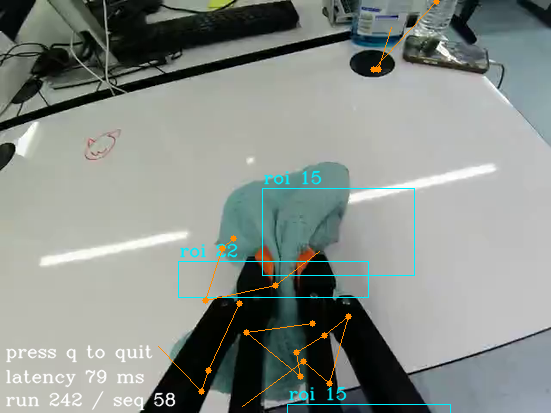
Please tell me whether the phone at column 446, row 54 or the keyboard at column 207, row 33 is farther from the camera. Looks like the keyboard.
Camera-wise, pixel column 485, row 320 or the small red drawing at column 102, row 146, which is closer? Pixel column 485, row 320 is closest.
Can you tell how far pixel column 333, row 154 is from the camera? I'd say 0.341 m.
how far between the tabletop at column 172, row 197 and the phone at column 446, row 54 I get 0.588 m.
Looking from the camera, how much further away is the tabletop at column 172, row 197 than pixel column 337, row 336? The tabletop at column 172, row 197 sits 0.210 m further back.
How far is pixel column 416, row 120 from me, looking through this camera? Roughly 0.354 m from the viewpoint.
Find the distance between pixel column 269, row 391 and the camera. Roughly 0.138 m from the viewpoint.
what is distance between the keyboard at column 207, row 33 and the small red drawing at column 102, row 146 They're about 0.349 m apart.
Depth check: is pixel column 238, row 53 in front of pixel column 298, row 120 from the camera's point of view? no
